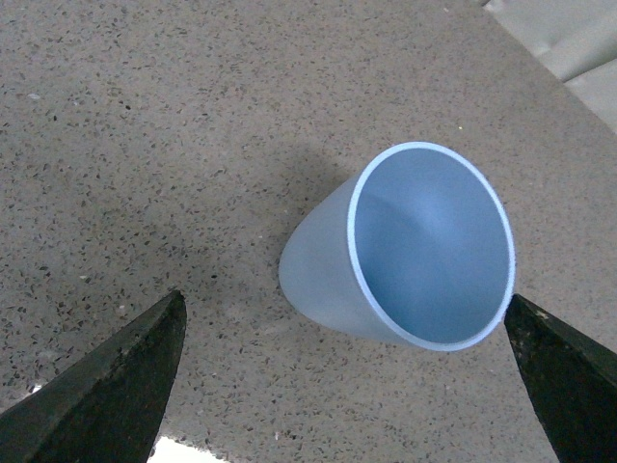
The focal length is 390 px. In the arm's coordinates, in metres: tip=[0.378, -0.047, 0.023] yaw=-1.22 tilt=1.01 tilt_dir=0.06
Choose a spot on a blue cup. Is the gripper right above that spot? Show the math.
Blue cup: at (401, 259)
Spot straight below the gripper: (225, 356)
Offset right in the picture: about 0.075 m
Offset up in the picture: about 0.049 m
Picture right, in the arm's axes = (cos(yaw), sin(yaw)) = (cos(-1.22), sin(-1.22)) = (0.344, -0.939)
Picture up, in the arm's axes = (-sin(yaw), cos(yaw)) = (0.939, 0.344)
Move = offset right * picture right + offset up * picture up = 0.075 * (0.344, -0.939) + 0.049 * (0.939, 0.344) = (0.072, -0.054) m
Goal = tip + move = (0.378, -0.047) + (0.072, -0.054) = (0.450, -0.101) m
Length of the move = sqrt(0.072^2 + (-0.054)^2) = 0.090 m
Lined up (within 0.02 m)? 0.090 >= 0.02, so no
